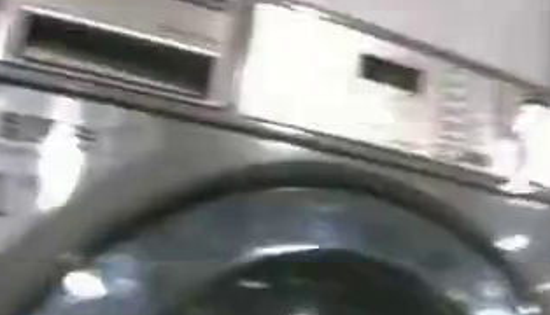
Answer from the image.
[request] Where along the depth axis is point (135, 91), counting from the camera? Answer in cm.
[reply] 48.2 cm
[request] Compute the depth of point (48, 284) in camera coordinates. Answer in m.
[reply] 0.443 m
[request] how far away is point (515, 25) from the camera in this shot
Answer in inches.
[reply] 69.8 in
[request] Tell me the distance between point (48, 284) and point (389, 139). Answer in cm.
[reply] 29.7 cm
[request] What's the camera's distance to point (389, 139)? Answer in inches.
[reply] 20.6 in
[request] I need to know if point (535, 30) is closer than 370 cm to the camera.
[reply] yes
